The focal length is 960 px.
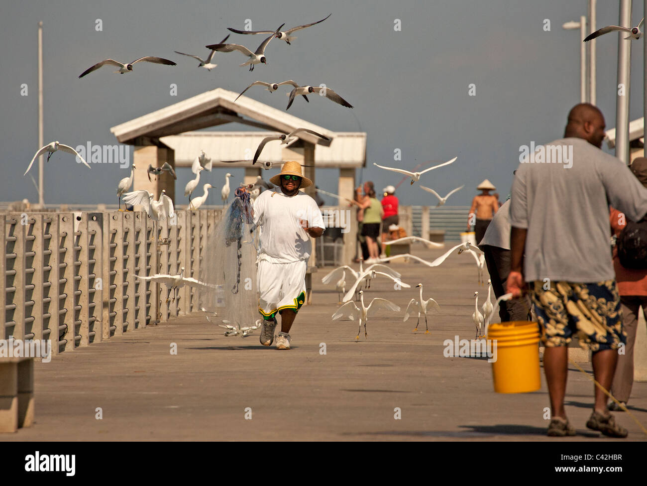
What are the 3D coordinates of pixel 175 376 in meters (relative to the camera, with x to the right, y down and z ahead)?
(-1.40, 1.27, 9.16)

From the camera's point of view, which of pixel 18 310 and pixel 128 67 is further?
pixel 128 67

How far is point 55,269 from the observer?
10.9m

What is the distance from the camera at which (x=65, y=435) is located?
6434 mm

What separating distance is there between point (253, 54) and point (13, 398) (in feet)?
29.5

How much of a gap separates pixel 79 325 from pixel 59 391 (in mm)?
3422

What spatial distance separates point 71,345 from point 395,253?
868 inches

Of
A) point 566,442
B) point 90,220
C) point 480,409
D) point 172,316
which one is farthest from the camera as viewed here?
point 172,316

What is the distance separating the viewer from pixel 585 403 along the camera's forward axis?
780 cm

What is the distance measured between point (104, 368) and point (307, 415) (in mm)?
3390

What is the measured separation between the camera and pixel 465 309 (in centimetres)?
1609

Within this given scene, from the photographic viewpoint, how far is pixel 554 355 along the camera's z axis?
20.6 feet

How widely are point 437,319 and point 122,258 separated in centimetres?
481

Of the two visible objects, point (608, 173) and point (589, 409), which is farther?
point (589, 409)

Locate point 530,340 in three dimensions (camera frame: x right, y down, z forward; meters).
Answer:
(1.38, 0.65, 6.39)

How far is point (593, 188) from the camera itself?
6.27 metres

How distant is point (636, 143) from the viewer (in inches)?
1013

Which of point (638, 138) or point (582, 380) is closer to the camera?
point (582, 380)

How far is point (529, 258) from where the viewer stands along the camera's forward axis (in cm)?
645

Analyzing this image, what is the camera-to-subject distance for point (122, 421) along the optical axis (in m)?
6.93

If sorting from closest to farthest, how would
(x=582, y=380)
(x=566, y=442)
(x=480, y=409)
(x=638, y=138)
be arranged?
(x=566, y=442), (x=480, y=409), (x=582, y=380), (x=638, y=138)

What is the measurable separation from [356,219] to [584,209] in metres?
24.8
